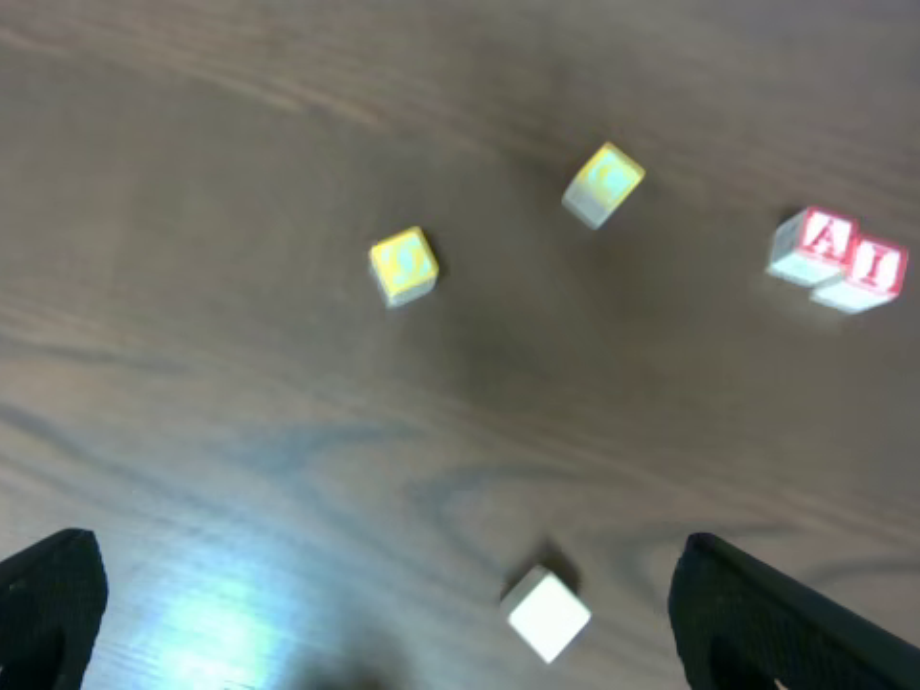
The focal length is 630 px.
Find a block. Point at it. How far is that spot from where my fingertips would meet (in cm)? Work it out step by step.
Where the fingertips would meet: at (376, 565), depth ≈ 9.5 cm
Block: at (600, 188), depth ≈ 35.9 cm
Forward = object depth - fingertip depth = 35.9 - 9.5 = 26.4 cm
Right of the fingertips ≈ 12.7 cm
Down from the fingertips ≈ -12.4 cm
Straight-line distance = √(forward² + right² + down²) = √(26.4² + 12.7² + (-12.4)²) = 31.8 cm
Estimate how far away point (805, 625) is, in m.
0.067
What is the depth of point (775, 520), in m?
0.350
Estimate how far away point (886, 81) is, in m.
0.409
